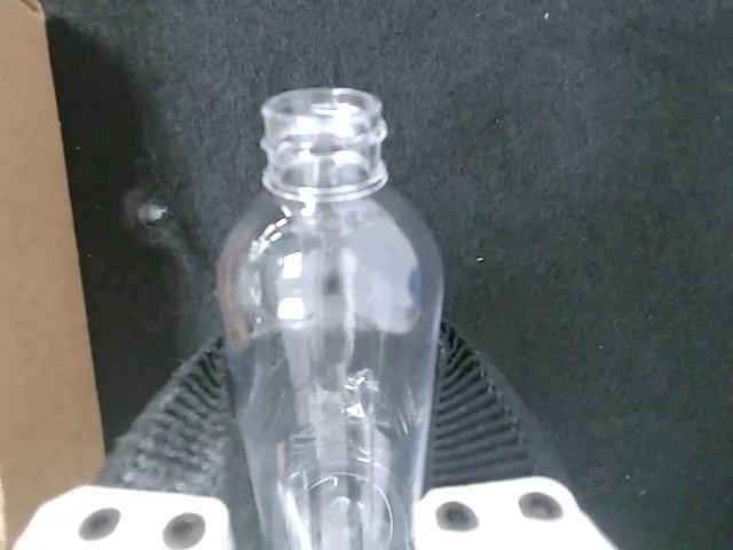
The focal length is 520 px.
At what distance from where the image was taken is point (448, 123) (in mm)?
163

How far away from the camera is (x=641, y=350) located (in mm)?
162

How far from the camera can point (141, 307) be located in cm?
16.5

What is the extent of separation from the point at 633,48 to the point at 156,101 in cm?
15.1

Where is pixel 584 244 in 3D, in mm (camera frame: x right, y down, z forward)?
(70, -8, 163)

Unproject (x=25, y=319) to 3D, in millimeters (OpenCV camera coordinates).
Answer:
(-84, 12, 131)

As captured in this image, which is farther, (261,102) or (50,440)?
(261,102)

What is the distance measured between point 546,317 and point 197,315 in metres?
0.110

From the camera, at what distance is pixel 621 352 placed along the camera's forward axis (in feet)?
0.532

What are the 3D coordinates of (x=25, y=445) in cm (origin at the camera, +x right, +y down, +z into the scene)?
(-7.9, 4.1, 12.3)

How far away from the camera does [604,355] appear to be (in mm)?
162

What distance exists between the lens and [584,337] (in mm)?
162

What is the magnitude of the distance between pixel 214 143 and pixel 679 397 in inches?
6.52

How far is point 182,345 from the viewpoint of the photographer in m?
0.165

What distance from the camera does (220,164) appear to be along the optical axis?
0.165 meters

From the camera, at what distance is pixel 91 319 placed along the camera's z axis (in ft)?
0.542

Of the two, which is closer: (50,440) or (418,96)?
(50,440)

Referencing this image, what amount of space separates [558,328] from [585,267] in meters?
0.021

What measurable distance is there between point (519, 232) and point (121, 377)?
0.439 ft

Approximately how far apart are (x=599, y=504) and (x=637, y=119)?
120 mm
